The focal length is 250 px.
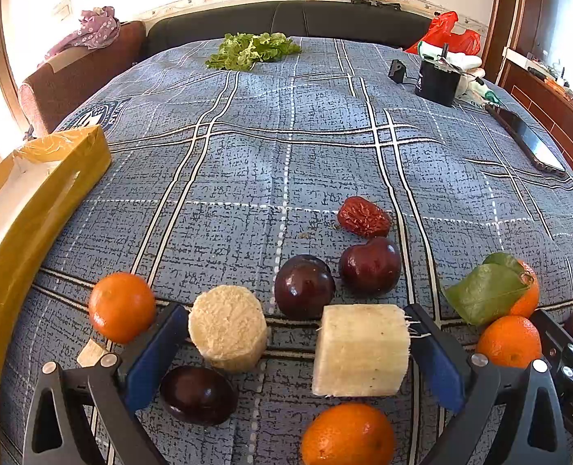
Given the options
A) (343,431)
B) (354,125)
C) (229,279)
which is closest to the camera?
(343,431)

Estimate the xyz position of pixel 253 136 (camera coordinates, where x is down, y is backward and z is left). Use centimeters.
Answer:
(-7.5, -18.5, 2.6)

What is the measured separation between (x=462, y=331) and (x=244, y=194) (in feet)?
0.49

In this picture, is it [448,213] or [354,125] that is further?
[354,125]

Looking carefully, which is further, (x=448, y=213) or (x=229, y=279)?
(x=448, y=213)

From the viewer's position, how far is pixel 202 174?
0.554ft

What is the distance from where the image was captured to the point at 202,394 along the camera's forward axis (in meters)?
0.07

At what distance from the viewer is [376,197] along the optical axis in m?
0.15

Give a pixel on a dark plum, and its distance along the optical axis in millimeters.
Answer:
[197, 394], 71 millimeters

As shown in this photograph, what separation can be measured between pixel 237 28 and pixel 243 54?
1060 mm

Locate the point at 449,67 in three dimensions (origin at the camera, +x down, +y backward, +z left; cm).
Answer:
(-21.0, -21.5, -20.5)

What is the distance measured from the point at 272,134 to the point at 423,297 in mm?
161

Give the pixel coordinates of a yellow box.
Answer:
[30, 220]

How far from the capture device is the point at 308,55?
360 millimetres

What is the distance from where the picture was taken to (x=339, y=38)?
3.233 feet

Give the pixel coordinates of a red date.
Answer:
(363, 216)

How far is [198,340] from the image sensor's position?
7.5 centimetres

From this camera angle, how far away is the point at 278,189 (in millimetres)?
154

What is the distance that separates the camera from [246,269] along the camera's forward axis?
0.12 m

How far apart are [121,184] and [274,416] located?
0.19 metres
